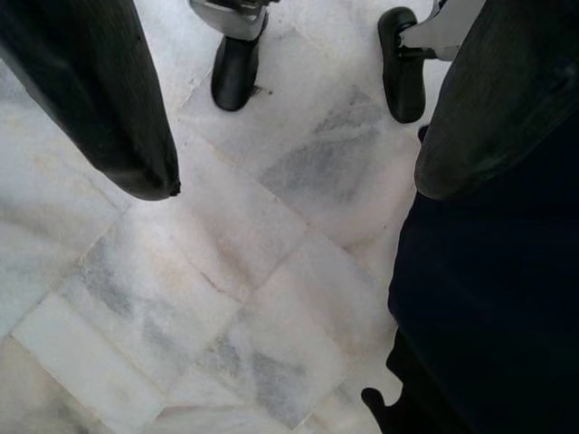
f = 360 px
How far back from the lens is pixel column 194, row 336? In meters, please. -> 0.667 m
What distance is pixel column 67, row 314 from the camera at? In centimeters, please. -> 63.2 cm
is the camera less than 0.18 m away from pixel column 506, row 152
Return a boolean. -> true
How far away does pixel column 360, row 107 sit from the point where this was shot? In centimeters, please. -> 63.2 cm
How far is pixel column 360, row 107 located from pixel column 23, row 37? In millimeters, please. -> 616 mm
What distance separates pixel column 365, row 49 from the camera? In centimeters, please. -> 61.4 cm
